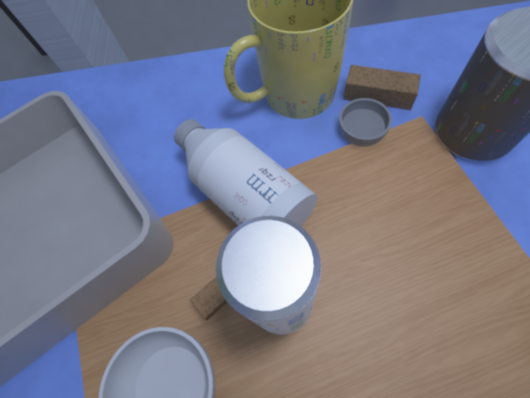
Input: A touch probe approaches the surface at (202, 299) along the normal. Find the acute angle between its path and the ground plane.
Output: 90 deg
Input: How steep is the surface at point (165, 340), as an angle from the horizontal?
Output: 60 deg
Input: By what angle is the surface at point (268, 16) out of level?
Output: 88 deg
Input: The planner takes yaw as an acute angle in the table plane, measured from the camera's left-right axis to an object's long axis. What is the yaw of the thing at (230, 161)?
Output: 45 deg
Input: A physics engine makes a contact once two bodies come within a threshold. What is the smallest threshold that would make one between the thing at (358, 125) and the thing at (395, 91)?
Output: 0.7 cm
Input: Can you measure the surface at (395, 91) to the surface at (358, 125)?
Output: 4.8 cm
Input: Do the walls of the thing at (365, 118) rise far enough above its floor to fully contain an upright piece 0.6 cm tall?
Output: Yes
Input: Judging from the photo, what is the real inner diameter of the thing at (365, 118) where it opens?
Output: 4.6 cm
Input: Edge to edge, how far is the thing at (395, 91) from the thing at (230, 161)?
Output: 12.1 cm
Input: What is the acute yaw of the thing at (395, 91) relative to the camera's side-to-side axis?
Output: 17 deg
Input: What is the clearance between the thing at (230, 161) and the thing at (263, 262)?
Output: 1.0 cm
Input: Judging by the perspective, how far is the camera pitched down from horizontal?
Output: 65 deg
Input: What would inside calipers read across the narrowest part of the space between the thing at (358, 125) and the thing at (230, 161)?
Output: 8.0 cm
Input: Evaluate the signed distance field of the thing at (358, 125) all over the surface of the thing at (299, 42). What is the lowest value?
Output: 1.8 cm
